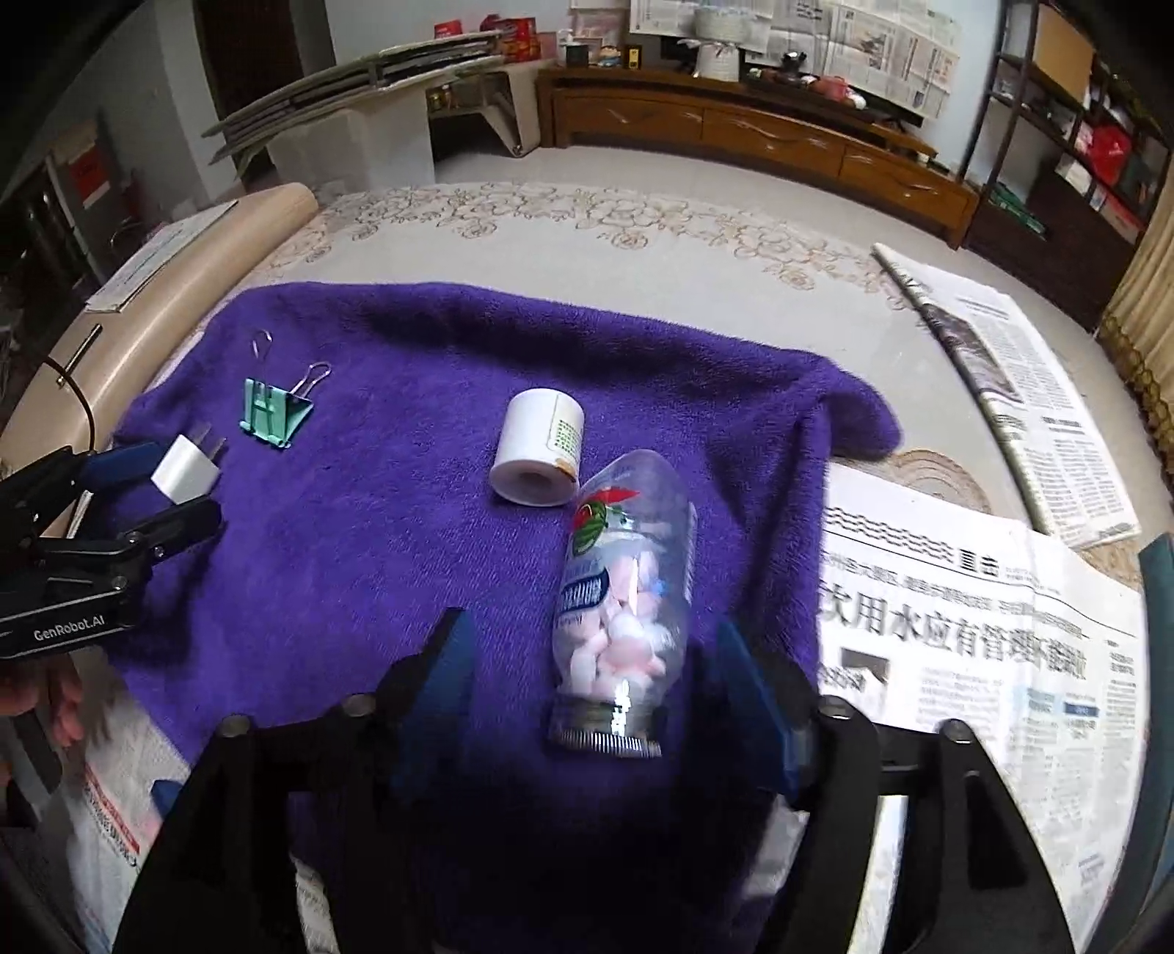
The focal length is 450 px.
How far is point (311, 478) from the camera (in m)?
0.17
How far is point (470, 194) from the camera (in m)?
0.32
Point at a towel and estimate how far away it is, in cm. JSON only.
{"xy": [376, 525], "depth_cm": 15.6}
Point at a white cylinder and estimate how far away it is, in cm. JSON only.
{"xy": [536, 465], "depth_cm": 14.0}
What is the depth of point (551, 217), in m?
0.28
